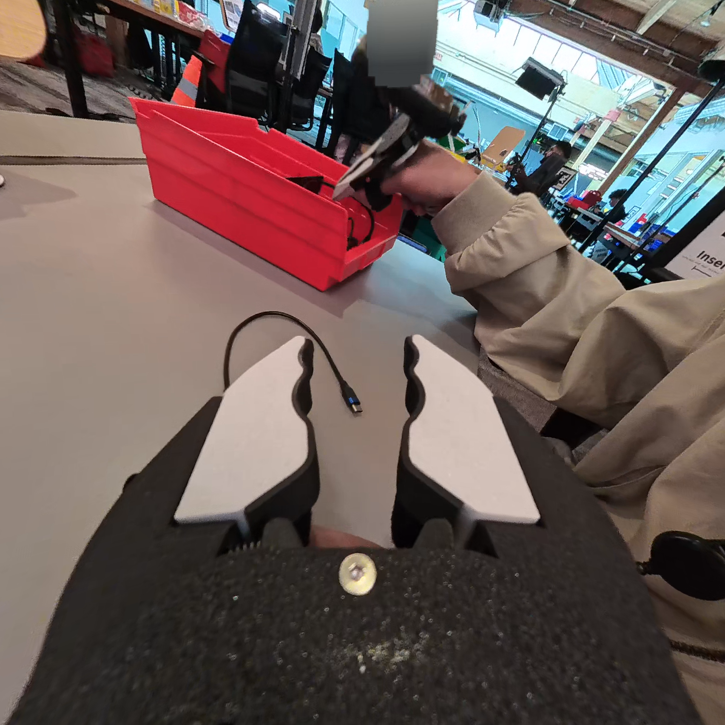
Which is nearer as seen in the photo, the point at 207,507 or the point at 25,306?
the point at 207,507

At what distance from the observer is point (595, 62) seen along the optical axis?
4823 millimetres

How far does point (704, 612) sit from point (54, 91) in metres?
4.294

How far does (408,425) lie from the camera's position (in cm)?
8.2

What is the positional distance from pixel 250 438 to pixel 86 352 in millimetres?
210

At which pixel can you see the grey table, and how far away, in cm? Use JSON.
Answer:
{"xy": [97, 313], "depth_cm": 23.6}

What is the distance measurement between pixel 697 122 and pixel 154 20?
711.4 centimetres

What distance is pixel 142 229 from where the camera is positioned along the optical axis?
341 millimetres

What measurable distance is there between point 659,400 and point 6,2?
660 mm

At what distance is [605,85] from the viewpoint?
4917 millimetres

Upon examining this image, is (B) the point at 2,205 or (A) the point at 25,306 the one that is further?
(B) the point at 2,205

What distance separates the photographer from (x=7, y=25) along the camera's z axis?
0.854 ft

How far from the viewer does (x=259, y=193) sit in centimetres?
33.0

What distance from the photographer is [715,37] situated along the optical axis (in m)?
4.218

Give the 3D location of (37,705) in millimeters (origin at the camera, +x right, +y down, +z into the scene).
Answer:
(-43, 45, 40)

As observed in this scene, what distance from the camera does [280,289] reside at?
350mm

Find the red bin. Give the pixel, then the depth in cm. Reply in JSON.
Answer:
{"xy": [236, 188], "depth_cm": 33.8}

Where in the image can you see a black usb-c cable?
(347,391)

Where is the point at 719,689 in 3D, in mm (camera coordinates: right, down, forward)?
(203, 186, 172)
